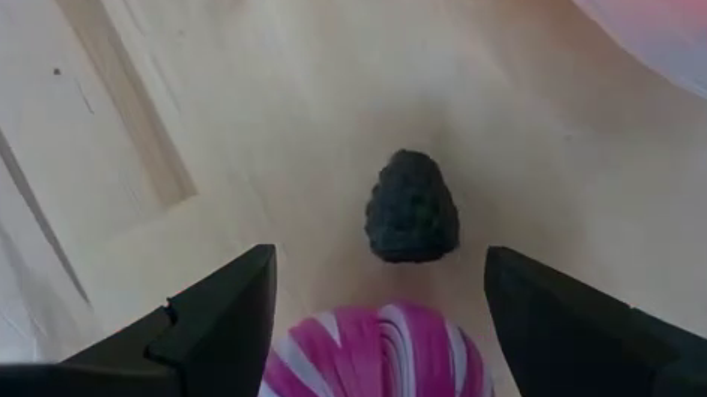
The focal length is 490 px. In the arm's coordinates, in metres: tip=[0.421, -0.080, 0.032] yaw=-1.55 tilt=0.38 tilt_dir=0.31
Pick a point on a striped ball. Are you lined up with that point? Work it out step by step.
Striped ball: at (375, 381)
Spot straight below the gripper: (383, 261)
Offset right in the image: about -0.001 m
Offset up in the image: about -0.022 m
Image right, in the arm's axes = (cos(yaw), sin(yaw)) = (cos(-1.55), sin(-1.55)) = (0.021, -1.000)
Image up, in the arm's axes = (-sin(yaw), cos(yaw)) = (1.000, 0.021)
Move = offset right * image right + offset up * image up = -0.001 * (0.021, -1.000) + (-0.022) * (1.000, 0.021) = (-0.022, 0.001) m
Goal = tip + move = (0.421, -0.080) + (-0.022, 0.001) = (0.399, -0.079) m
Length of the move = sqrt((-0.022)^2 + 0.001^2) = 0.022 m
Lined up (within 0.02 m)? 0.022 >= 0.02, so no
